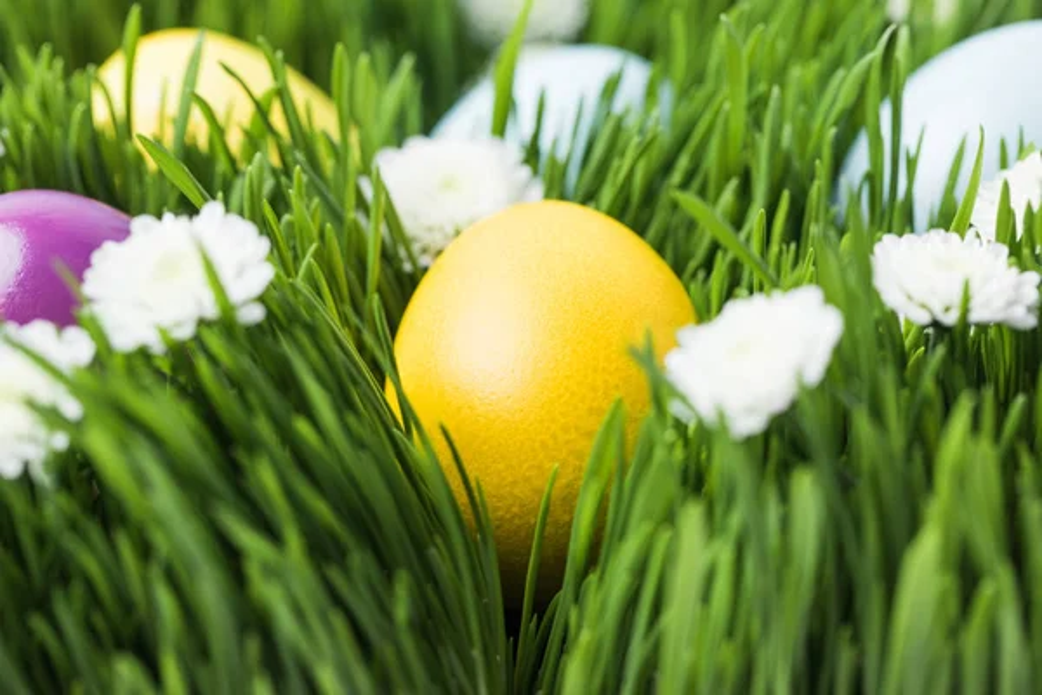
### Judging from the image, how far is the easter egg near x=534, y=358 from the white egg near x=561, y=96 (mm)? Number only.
110

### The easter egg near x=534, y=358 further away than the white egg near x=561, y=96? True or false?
False

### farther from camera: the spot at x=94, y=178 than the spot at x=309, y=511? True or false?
True

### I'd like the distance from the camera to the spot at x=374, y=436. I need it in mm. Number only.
220

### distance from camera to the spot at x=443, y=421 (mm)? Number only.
242

